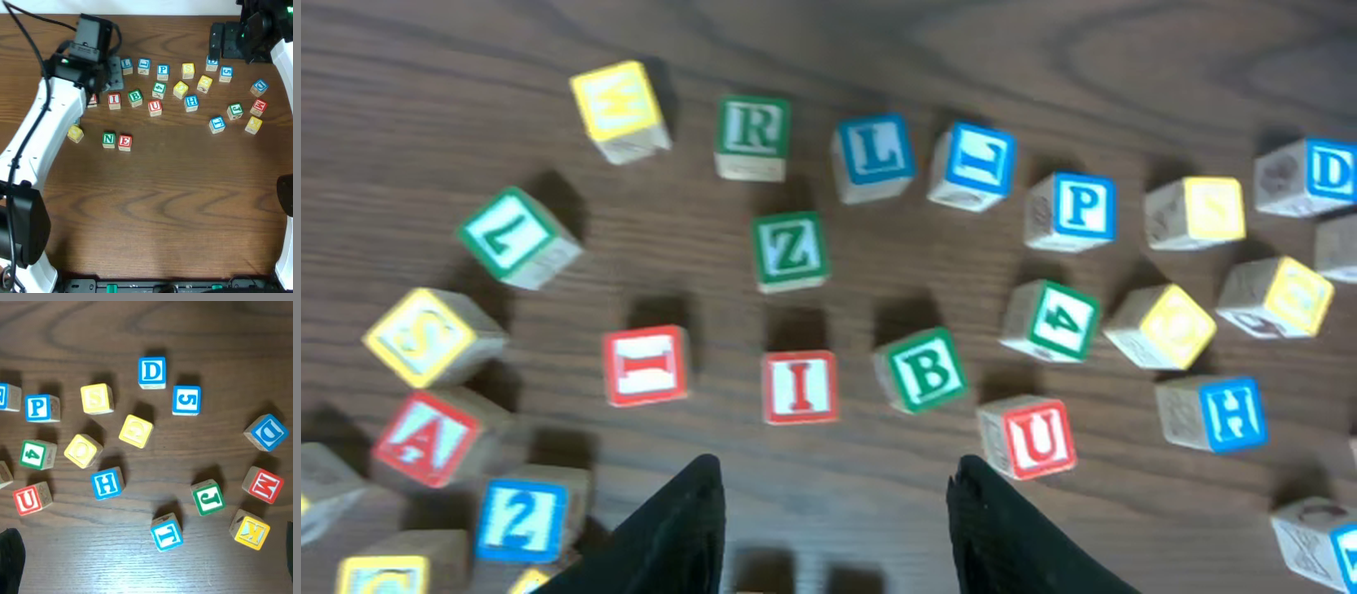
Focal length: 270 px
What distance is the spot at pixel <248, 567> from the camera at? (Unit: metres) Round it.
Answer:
0.32 m
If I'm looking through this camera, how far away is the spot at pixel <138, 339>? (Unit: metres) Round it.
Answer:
0.32 m
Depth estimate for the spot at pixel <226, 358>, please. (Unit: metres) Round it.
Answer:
0.31 m
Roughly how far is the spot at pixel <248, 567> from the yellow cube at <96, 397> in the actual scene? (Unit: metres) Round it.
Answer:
0.27 m
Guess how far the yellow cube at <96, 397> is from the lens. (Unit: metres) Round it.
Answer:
0.30 m
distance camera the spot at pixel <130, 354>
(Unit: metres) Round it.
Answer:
0.32 m
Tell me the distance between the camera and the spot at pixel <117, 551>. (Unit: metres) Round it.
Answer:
0.33 m
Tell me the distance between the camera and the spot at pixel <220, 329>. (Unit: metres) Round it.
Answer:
0.31 m
